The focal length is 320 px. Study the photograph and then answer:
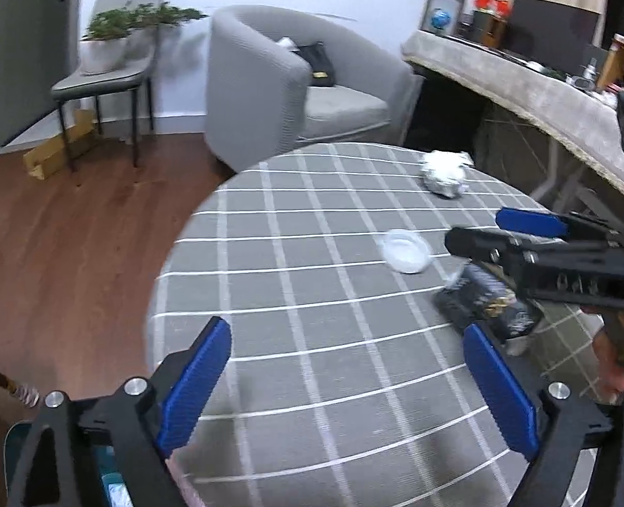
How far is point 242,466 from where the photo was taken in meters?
0.12

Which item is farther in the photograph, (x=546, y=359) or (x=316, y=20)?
(x=316, y=20)

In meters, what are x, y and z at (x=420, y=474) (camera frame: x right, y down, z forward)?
(0.050, 0.112, 0.125)

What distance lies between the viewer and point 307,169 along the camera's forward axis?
12.65 inches

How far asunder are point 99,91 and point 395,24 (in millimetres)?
1428

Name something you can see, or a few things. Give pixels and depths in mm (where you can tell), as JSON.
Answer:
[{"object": "long cloth-covered counter", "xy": [581, 118], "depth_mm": 611}, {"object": "black foil packet", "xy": [483, 303], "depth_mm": 185}, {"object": "clear plastic lid", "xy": [403, 250]}, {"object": "crumpled white paper ball", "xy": [444, 172], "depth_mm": 308}, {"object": "grey armchair", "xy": [286, 83], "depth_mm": 744}, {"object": "potted plant", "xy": [113, 41], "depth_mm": 834}]

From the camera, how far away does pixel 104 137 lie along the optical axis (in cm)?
135.9

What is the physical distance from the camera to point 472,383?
0.549 ft

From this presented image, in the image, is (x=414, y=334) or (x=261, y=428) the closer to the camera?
(x=261, y=428)

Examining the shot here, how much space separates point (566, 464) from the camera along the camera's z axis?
4.0 centimetres

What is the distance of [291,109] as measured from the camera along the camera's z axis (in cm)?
81.4

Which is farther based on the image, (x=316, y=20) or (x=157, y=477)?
(x=316, y=20)

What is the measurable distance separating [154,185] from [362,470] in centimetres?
126.8

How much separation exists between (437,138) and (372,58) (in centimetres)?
63.1

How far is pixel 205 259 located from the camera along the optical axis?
213mm

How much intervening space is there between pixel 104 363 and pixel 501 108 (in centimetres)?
197.5

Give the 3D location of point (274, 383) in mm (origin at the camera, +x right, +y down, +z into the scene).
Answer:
(-21, 68, 158)

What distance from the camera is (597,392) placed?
0.15 m
